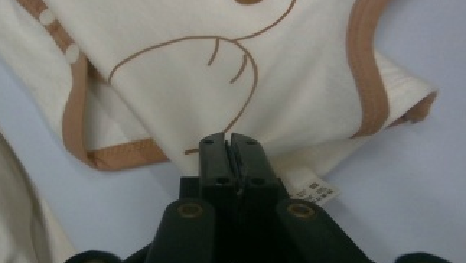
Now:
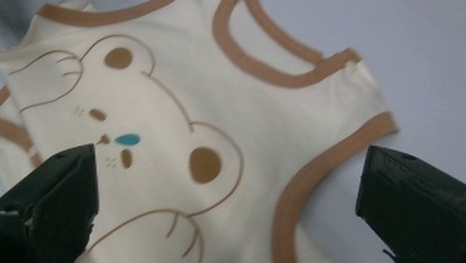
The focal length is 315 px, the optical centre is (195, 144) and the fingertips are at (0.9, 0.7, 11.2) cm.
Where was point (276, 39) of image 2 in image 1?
out of view
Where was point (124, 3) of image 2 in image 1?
out of view
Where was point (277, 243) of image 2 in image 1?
[355, 56]
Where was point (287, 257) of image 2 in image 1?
[370, 70]
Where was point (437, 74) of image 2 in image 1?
out of view
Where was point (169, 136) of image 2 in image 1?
out of view
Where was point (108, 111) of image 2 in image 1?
out of view
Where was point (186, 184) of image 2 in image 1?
[228, 6]
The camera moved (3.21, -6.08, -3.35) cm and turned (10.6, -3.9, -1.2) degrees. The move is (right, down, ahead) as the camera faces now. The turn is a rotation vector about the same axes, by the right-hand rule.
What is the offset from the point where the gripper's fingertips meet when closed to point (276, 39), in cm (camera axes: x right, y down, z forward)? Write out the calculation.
In image 1: out of view, so can't triangulate
Estimated depth ≈ 24.2 cm
Right of the camera = (x - centre x) × depth / focal length = (276 - 195) × 24.2 / 315 = 6.2 cm
Down from the camera = (y - centre y) × depth / focal length = (39 - 144) × 24.2 / 315 = -8.1 cm
Offset = (right, down, depth) - fingertips = (6.2, -8.1, 24.2) - (0.9, 0.7, 11.2) = (5.3, -8.8, 13.0) cm
If I closed now, would that point be between the fingertips? no
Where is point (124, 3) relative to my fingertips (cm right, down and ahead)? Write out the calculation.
In image 1: out of view, so can't triangulate
Estimated depth ≈ 27.9 cm
Right of the camera = (x - centre x) × depth / focal length = (124 - 195) × 27.9 / 315 = -6.3 cm
Down from the camera = (y - centre y) × depth / focal length = (3 - 144) × 27.9 / 315 = -12.5 cm
Offset = (right, down, depth) - fingertips = (-6.3, -12.5, 27.9) - (0.9, 0.7, 11.2) = (-7.2, -13.2, 16.7) cm
If I closed now, would that point be between the fingertips? no
